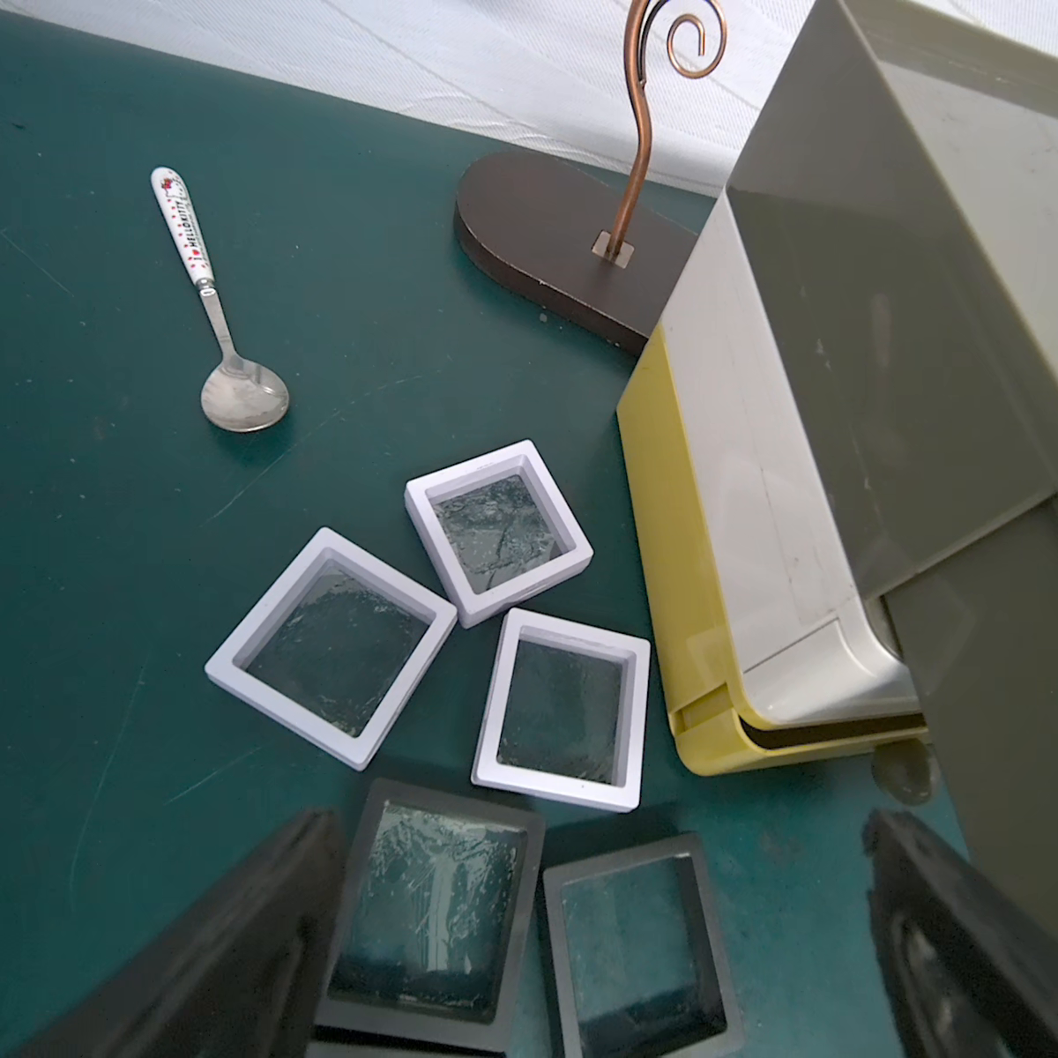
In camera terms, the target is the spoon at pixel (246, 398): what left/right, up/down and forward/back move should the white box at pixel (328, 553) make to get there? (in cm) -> 4.8 to the left; 6.6 up; 2.0 forward
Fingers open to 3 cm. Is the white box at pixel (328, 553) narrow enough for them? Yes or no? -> No.
